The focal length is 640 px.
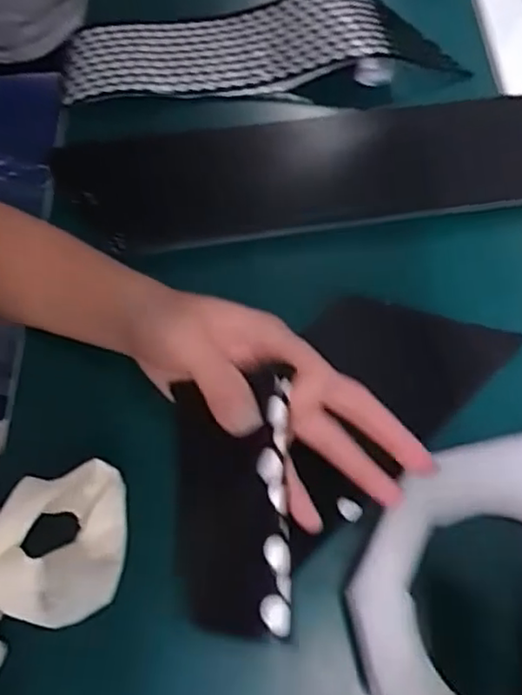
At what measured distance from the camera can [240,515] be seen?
1.339 feet

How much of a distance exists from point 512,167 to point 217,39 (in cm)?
26.0

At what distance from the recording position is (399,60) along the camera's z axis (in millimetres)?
501

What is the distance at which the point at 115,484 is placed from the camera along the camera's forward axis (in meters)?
0.344

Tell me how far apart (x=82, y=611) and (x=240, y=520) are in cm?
11.9

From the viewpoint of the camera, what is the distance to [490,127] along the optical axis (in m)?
0.487

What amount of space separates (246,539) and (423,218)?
0.245 m

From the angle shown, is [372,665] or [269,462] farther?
[372,665]

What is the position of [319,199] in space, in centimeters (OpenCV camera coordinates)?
(4.7, -12.0, 51.1)

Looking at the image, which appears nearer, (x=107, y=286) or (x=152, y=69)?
(x=107, y=286)

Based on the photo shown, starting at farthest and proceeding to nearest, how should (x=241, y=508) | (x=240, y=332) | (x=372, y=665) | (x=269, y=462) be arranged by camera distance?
(x=241, y=508) → (x=372, y=665) → (x=240, y=332) → (x=269, y=462)

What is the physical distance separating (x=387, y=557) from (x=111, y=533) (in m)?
0.143

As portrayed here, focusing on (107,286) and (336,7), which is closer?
(107,286)

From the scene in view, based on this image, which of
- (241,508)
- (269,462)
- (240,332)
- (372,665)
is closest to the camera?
(269,462)

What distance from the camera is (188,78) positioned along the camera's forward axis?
513 millimetres

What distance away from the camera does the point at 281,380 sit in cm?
25.0

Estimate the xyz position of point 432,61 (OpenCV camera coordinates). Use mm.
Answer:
(139, -233, 513)

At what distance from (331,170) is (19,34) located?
60.3cm

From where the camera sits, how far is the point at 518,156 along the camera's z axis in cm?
48.6

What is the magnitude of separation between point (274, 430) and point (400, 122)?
13.40 inches

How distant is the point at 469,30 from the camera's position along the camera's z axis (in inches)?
20.49

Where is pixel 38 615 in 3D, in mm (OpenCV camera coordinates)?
(-101, 122, 292)

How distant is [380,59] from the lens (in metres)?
0.492
